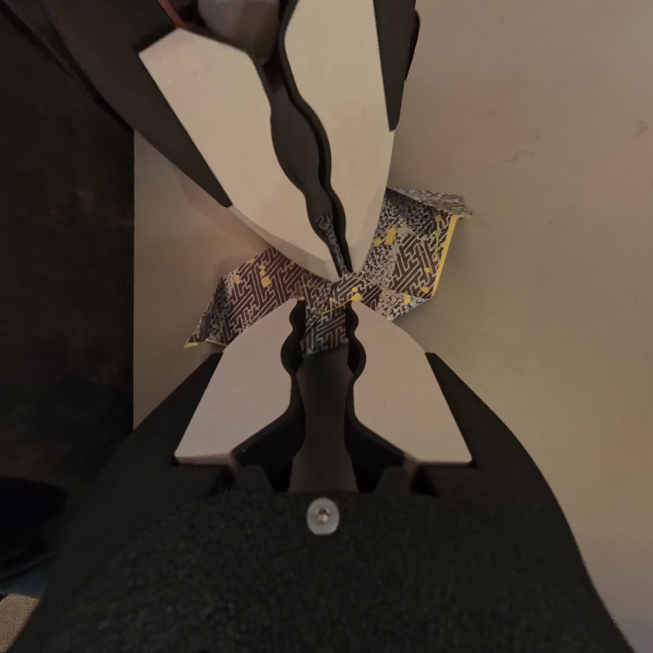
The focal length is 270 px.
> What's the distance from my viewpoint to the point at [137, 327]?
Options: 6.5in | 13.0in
6.5in
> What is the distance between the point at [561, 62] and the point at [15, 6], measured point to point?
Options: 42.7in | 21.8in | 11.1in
11.1in
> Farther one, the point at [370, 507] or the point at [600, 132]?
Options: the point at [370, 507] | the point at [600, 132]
the point at [600, 132]
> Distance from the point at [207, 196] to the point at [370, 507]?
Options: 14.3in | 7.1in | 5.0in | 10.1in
7.1in
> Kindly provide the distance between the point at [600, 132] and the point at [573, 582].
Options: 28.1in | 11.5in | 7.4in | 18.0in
7.4in
